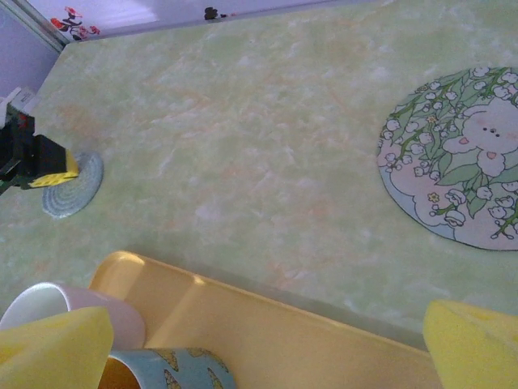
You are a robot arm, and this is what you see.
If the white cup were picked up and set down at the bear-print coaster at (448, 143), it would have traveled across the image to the right.
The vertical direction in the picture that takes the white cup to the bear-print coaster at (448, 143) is up.
